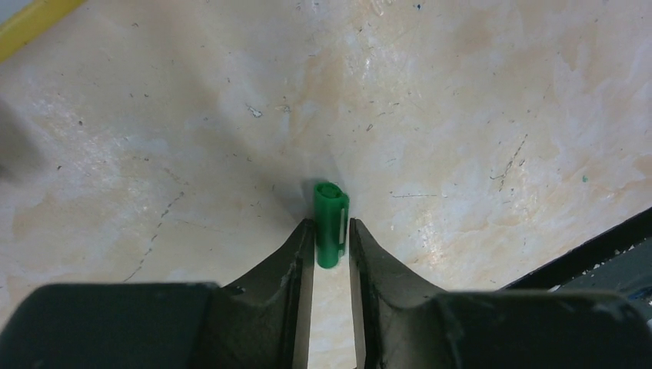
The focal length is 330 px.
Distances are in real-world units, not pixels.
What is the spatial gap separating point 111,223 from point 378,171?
0.112m

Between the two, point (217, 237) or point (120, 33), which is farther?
point (217, 237)

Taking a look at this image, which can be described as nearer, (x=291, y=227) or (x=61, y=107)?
(x=61, y=107)

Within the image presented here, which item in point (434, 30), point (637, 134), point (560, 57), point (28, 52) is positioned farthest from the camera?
point (637, 134)

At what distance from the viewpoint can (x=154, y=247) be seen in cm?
13.8

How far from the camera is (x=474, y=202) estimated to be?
0.583 feet

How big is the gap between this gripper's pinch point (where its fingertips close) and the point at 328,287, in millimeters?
44

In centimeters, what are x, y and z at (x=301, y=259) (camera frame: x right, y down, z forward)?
(-1.0, 2.6, 11.6)

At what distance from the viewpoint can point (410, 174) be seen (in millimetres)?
157

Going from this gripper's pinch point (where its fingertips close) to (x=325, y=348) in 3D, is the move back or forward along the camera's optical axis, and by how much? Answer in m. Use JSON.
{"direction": "forward", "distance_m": 0.050}

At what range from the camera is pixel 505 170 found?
173 mm

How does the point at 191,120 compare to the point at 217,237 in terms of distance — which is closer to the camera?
the point at 191,120

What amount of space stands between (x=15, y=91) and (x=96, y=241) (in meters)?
0.059

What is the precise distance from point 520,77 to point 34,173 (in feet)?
0.645

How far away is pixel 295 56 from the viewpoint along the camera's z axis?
0.391 feet

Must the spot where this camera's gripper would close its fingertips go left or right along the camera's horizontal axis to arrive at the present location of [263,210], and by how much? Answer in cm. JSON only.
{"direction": "left", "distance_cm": 3.0}

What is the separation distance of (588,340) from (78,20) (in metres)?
0.135

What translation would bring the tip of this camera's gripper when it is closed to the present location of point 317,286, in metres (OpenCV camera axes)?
(-0.008, 0.034, 0.024)

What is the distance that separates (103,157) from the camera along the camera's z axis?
4.59 inches

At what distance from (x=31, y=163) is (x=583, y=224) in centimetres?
28.8

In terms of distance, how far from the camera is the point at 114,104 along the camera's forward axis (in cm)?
11.0

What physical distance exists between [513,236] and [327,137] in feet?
0.453

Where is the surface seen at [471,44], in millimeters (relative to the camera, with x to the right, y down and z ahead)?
(58, -58, 136)

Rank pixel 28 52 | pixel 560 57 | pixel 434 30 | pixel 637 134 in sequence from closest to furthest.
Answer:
pixel 28 52
pixel 434 30
pixel 560 57
pixel 637 134

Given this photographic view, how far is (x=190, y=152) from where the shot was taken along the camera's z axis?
124 mm

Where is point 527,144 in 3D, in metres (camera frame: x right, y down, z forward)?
(0.101, -0.020, 0.169)

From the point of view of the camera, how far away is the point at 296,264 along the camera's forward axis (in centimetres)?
10.2
